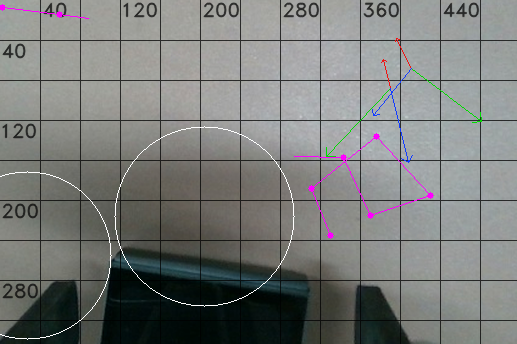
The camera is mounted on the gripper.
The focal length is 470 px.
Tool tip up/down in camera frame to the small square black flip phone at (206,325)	down
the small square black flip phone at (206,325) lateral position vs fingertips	left: 0.5 centimetres
